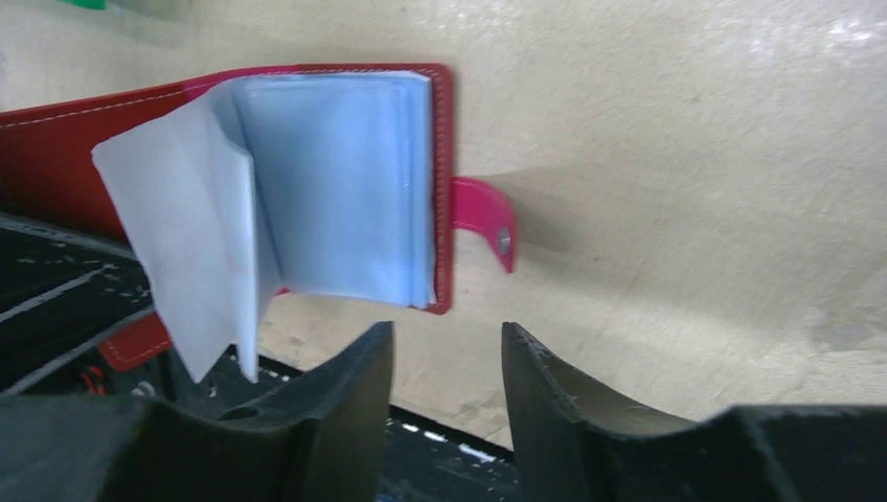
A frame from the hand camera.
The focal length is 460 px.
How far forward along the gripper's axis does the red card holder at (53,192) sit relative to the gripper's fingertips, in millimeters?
approximately 30mm
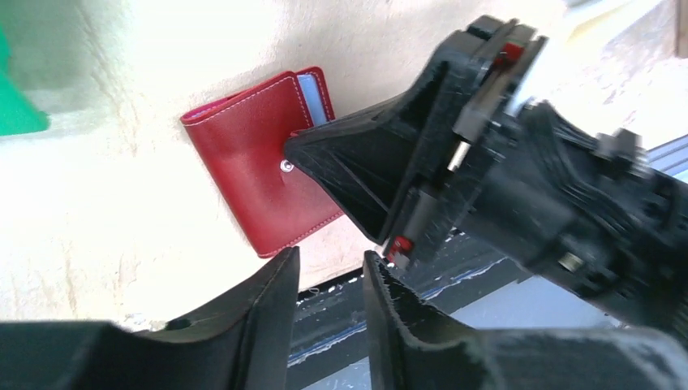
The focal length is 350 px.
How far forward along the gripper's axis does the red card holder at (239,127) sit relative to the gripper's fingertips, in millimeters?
approximately 78mm
